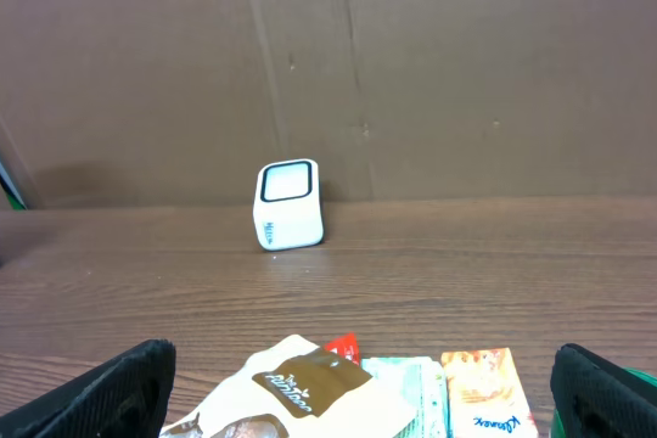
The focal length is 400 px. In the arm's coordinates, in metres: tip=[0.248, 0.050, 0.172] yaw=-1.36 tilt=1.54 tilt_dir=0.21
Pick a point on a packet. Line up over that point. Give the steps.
Packet: pixel (488, 403)
Spot straight below the gripper: below the image
Gap right in the image ≈ 0.061 m
Gap up in the image ≈ 0.108 m
Image right, in the arm's axes = (cos(yaw), sin(yaw)) = (cos(-1.36), sin(-1.36)) = (0.209, -0.978)
Image up, in the arm's axes = (-sin(yaw), cos(yaw)) = (0.978, 0.209)
Move = gap right × image right + gap up × image up = 0.061 × (0.209, -0.978) + 0.108 × (0.978, 0.209) = (0.118, -0.037) m
New position = tip + move = (0.248, 0.050) + (0.118, -0.037) = (0.366, 0.013) m
Length of the move = √(0.118² + (-0.037)²) = 0.124 m
Lined up already (within 0.02 m)? 0.124 ≥ 0.02, so no
